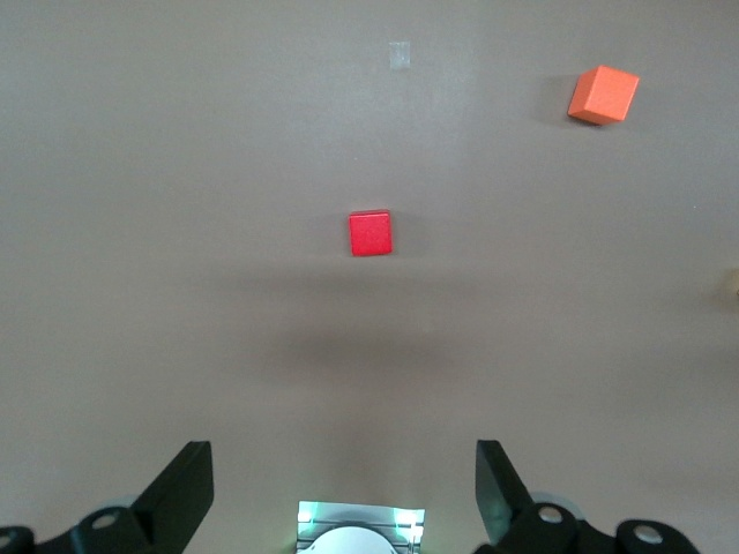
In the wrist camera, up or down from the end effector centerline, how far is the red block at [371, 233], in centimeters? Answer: 8.7 centimetres up
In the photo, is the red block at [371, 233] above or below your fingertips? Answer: above
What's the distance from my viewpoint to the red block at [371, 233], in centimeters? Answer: ~54.2 centimetres
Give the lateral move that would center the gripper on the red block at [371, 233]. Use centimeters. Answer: 0.7 centimetres right
